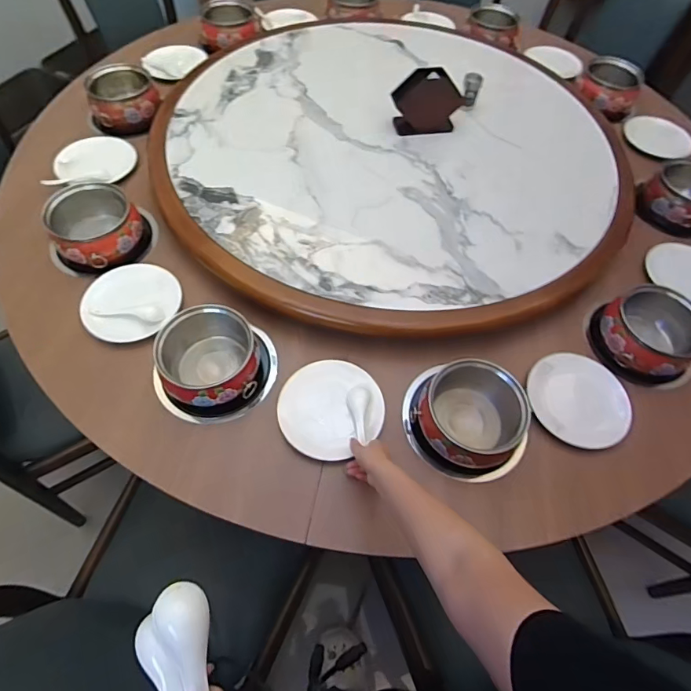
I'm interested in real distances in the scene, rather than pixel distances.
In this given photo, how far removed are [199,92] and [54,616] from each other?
1178 mm

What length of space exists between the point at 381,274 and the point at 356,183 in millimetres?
258

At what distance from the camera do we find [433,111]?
41.76 inches

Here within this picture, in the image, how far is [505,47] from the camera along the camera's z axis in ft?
4.567

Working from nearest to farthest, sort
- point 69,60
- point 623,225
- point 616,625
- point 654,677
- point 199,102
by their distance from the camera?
point 654,677
point 616,625
point 623,225
point 199,102
point 69,60

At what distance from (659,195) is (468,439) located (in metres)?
0.794

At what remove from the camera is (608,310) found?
0.871 metres

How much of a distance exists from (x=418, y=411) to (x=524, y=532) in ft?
0.805

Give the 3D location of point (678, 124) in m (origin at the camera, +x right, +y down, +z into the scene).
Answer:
(0.925, -0.615, 1.220)

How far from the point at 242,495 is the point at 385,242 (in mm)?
560

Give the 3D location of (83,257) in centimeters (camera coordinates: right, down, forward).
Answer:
(-52.1, -17.6, 87.3)

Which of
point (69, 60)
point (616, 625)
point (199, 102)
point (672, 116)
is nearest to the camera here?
point (616, 625)

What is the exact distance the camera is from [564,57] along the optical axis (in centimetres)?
148.0

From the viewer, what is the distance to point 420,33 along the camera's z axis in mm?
1379

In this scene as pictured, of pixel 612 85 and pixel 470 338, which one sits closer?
pixel 470 338

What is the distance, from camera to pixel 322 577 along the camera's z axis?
1766 mm

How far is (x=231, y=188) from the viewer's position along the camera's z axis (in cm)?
96.1

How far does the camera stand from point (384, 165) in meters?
1.012

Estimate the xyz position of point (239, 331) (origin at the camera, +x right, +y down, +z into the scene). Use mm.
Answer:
(-202, -26, 834)

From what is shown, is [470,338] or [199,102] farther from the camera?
[199,102]

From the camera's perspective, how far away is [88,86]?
1.120 metres

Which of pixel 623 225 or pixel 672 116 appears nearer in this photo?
pixel 623 225

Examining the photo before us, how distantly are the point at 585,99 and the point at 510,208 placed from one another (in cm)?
58.5
